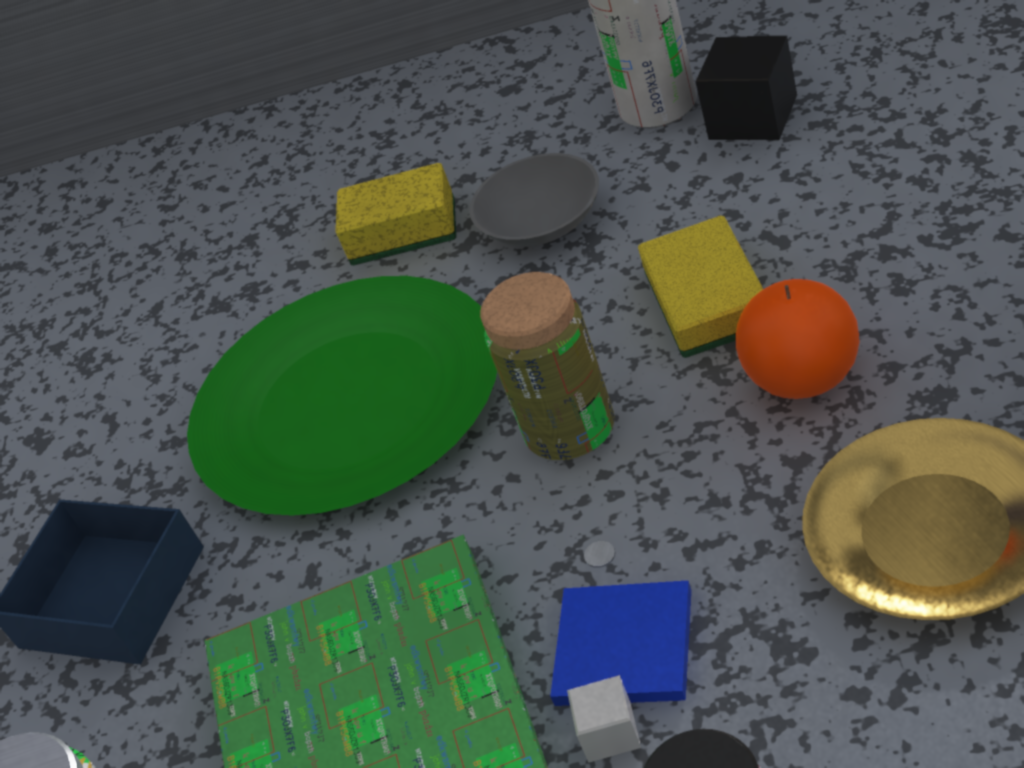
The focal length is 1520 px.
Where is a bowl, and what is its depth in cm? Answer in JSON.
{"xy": [535, 199], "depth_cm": 120.9}
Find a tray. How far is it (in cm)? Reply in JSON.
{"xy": [98, 580], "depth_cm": 104.1}
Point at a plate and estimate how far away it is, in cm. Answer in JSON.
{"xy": [341, 395], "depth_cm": 110.6}
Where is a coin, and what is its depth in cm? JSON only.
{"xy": [599, 554], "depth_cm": 93.9}
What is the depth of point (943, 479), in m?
0.905
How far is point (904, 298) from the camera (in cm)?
102.6
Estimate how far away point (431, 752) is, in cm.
84.5
